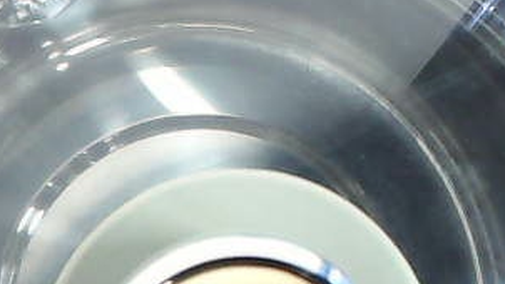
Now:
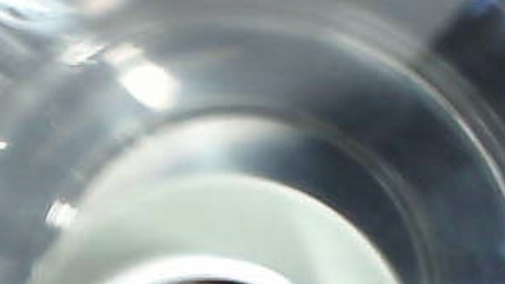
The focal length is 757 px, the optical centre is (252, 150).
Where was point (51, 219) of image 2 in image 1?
[15, 226]
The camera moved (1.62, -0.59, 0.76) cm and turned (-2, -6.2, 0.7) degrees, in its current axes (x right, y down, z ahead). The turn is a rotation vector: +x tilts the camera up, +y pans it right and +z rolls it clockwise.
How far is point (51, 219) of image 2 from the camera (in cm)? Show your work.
Match in image 1: (15, 226)
Lens distortion: small
Corrected for the turn = (15, 226) rotated by (2, 6.2, -0.7) degrees = (104, 200)
Disparity in x = 104 − 51 = 53 px
Pixels from centre = 104 − 252 = -148 px
Depth = (focal length × move right − pixels from centre × move ahead) / disparity = (757 × 1.62 − (-148) × 0.76) / 53 = (1226.34 − (-112.48)) / 53 = 1338.82 / 53 = 25.3 cm
